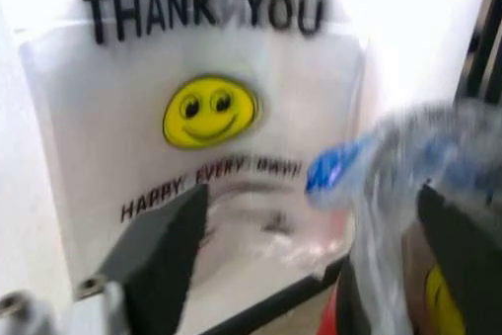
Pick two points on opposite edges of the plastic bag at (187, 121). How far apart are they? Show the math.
Real size ≈ 29.0 cm
Opposite edges: (40, 121), (353, 121)
Size in pixels = 353 − 40 = 313 px
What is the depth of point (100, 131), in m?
0.260
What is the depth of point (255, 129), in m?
0.381
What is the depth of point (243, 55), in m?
0.338
